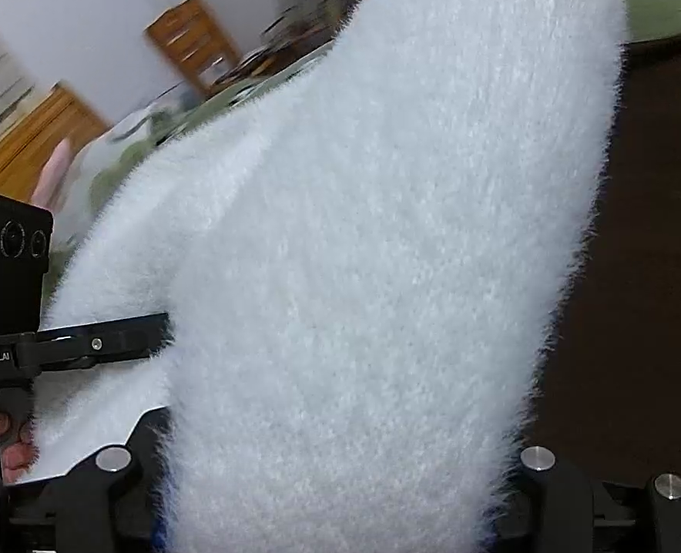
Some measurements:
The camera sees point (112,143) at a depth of 38.8 inches.
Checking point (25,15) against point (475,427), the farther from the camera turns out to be point (25,15).
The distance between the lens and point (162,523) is 2.9 inches.
